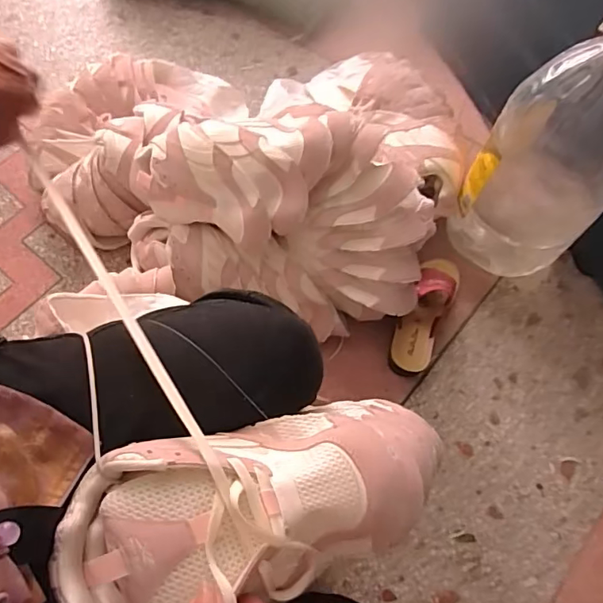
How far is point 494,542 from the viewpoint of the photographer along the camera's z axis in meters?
0.762

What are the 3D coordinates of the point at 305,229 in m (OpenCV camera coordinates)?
(-0.002, -0.098, 0.760)

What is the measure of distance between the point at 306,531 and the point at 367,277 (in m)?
0.491

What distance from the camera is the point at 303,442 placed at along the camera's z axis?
35.3 cm

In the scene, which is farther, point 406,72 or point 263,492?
point 406,72

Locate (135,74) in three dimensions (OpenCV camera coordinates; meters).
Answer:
(-0.304, -0.395, 0.918)

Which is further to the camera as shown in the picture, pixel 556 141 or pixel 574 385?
pixel 574 385

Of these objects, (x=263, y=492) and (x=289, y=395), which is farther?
(x=289, y=395)

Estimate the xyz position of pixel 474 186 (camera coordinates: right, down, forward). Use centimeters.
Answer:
(27.0, -17.9, 89.5)

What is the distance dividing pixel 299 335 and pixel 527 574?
591mm

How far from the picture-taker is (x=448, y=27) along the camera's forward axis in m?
1.122

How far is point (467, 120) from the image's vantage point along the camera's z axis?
1.182 m

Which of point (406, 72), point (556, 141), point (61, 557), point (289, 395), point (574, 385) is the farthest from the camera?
point (406, 72)

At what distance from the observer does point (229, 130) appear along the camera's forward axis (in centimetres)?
72.0

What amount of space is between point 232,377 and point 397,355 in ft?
1.695

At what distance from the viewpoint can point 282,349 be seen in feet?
1.306

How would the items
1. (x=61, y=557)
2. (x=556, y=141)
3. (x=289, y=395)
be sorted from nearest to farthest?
(x=61, y=557), (x=289, y=395), (x=556, y=141)

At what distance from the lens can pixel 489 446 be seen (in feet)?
2.717

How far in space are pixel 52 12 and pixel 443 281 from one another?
3.514 feet

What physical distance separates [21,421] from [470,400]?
0.715m

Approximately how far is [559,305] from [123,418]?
2.771 feet

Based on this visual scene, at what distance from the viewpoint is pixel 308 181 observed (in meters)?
0.718

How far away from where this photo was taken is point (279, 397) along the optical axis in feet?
1.281
